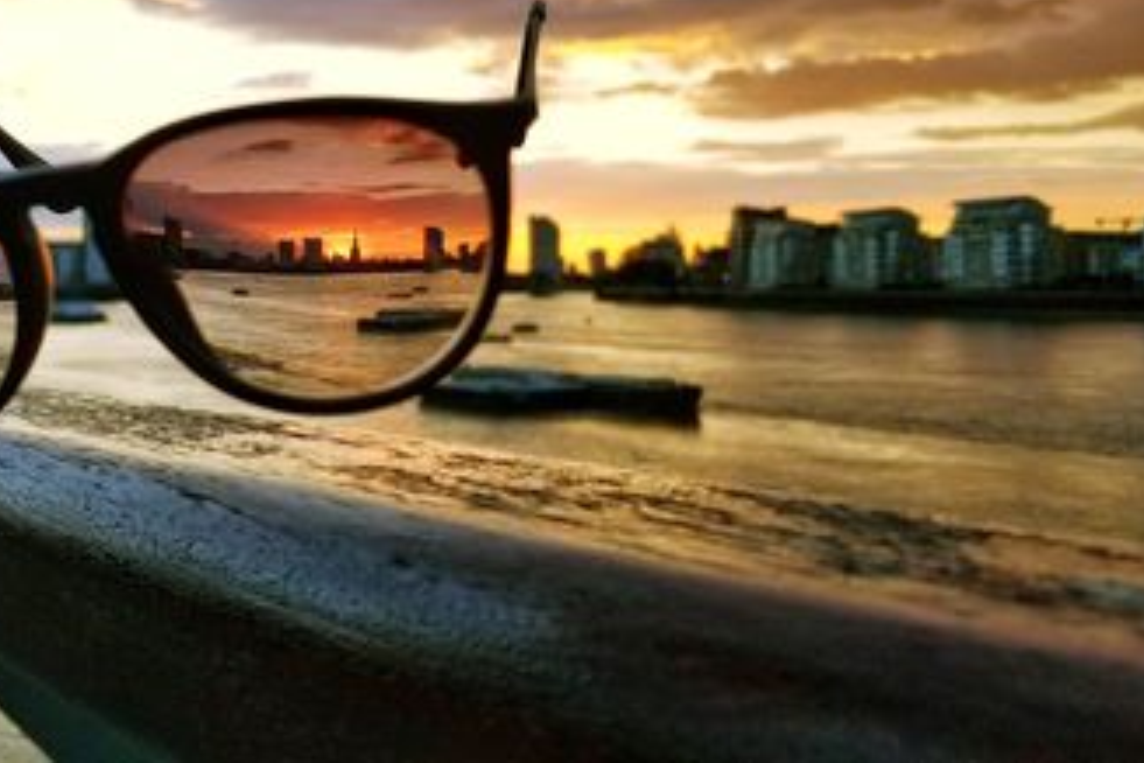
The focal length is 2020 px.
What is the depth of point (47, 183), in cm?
30.8
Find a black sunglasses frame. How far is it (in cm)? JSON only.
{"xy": [106, 229], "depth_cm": 31.6}
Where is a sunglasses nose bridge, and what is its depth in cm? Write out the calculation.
Pixel: (61, 187)
Edge pixels: (8, 190), (110, 180)
Size in pixels = sqrt((110 - 8)^2 + (190 - 180)^2) = 102 px
Physical size: about 1.6 cm
Distance from the camera = focal length * physical size / size in pixels = 2020 * 1.6 / 102 = 31.7 cm
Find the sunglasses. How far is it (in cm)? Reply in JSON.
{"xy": [169, 229], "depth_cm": 34.2}
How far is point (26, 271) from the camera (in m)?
0.313
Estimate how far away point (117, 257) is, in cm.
32.1
